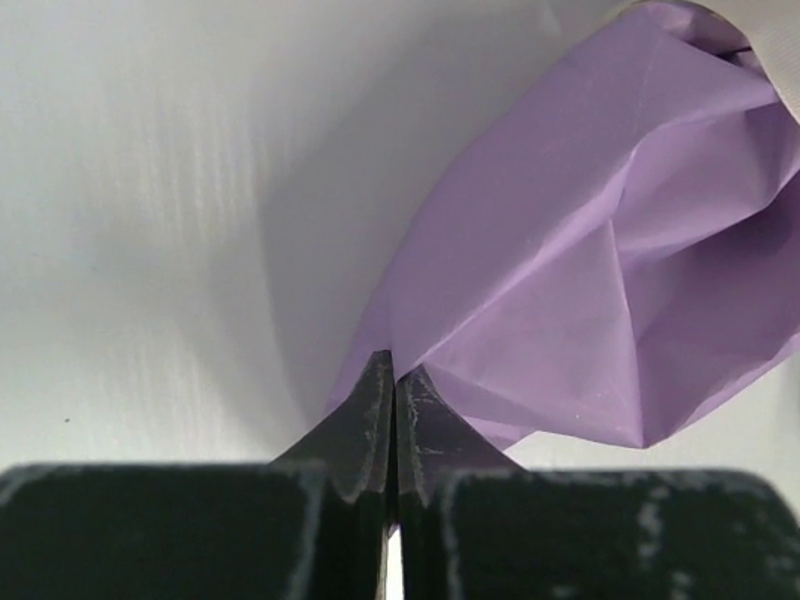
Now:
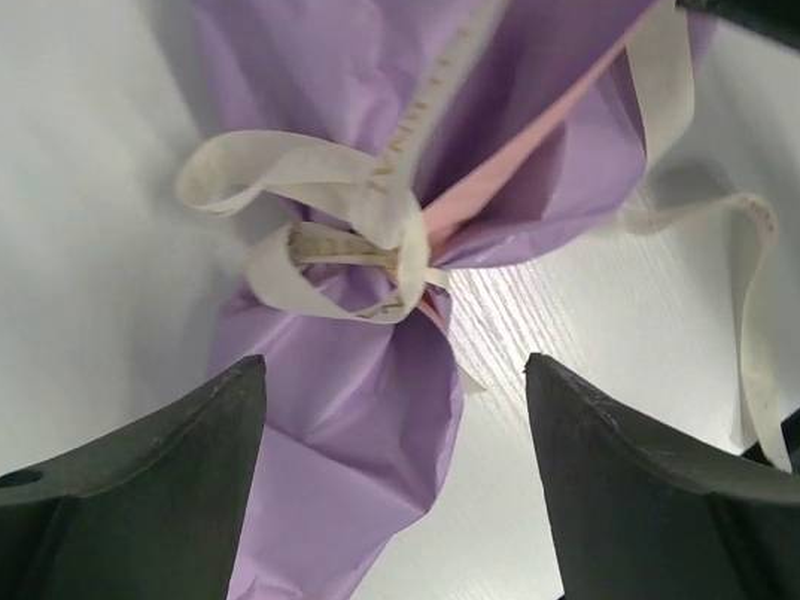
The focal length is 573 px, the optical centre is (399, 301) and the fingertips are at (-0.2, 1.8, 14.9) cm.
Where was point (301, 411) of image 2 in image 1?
[632, 217]
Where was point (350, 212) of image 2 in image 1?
out of view
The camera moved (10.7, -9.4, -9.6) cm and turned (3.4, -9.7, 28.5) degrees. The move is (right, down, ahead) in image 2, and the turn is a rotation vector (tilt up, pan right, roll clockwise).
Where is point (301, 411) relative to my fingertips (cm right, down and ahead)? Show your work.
Match in image 1: (632, 217)
Lens distortion: small
Without the rotation = (632, 217) rotated by (-3.4, 9.7, -28.5) degrees = (679, 113)
Parallax in x = 679 - 301 = 378 px
Pixels from centre = 679 - 399 = 280 px
Depth = (focal length * move right - pixels from centre * move ahead) / parallax = (573 * 10.7 - 280 * (-9.6)) / 378 = (6131.1 - (-2688)) / 378 = 8819.1 / 378 = 23.3 cm
Right of the camera = (x - centre x) * depth / focal length = (301 - 399) * 23.3 / 573 = -4.0 cm
Down from the camera = (y - centre y) * depth / focal length = (411 - 301) * 23.3 / 573 = 4.5 cm
From the fingertips = (right, down, depth) - fingertips = (-4.0, 4.5, 23.3) - (-0.2, 1.8, 14.9) = (-3.8, 2.7, 8.4) cm
Would closing now pinch that exact spot? no
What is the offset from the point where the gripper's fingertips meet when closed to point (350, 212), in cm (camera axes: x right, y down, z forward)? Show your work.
Match in image 1: out of view, so can't triangulate
Estimated depth ~ 21.7 cm
Right of the camera = (x - centre x) * depth / focal length = (350 - 399) * 21.7 / 573 = -1.9 cm
Down from the camera = (y - centre y) * depth / focal length = (212 - 301) * 21.7 / 573 = -3.4 cm
From the fingertips = (right, down, depth) - fingertips = (-1.9, -3.4, 21.7) - (-0.2, 1.8, 14.9) = (-1.7, -5.2, 6.8) cm
Would closing now pinch that exact spot? no
